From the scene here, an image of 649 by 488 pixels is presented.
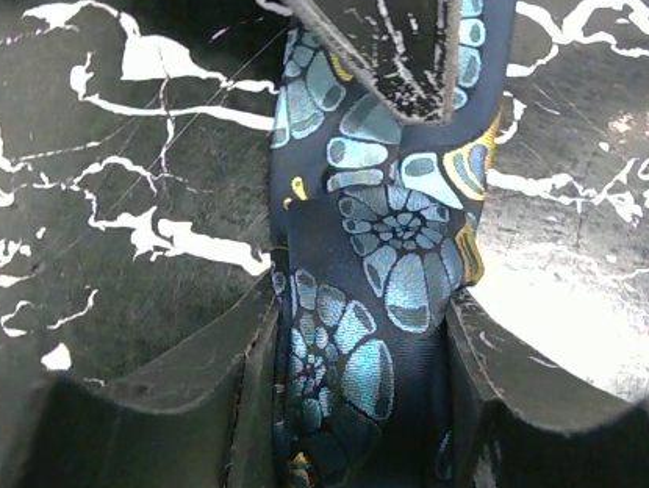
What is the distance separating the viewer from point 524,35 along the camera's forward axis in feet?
0.552

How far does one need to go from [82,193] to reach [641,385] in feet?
0.500

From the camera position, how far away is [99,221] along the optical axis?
15.8 centimetres

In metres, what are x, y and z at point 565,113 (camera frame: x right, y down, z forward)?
(0.068, -0.037, 0.165)

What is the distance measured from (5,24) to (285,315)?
0.116m

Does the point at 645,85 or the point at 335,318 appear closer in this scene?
the point at 335,318

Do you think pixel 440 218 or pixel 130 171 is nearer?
pixel 440 218

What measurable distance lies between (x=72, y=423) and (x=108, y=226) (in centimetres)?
12.2

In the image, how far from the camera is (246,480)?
8.5 cm

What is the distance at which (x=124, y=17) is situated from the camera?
16.7cm

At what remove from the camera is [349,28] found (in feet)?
0.416

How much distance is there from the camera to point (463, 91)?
0.509 ft

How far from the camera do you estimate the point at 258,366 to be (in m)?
0.092

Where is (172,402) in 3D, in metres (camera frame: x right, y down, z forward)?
(-0.017, 0.018, 0.072)

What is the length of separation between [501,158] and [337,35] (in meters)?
0.061

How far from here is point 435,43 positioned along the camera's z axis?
0.407 feet

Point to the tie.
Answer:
(380,233)
